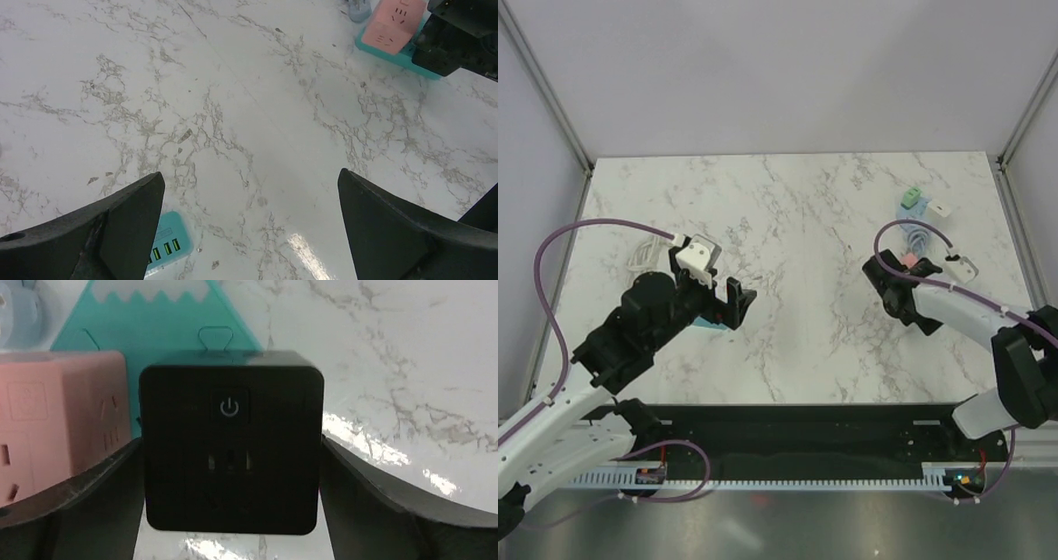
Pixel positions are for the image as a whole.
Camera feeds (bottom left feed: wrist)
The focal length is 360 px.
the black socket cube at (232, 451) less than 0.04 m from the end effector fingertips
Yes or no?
Yes.
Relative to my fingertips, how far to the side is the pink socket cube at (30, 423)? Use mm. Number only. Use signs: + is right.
-70
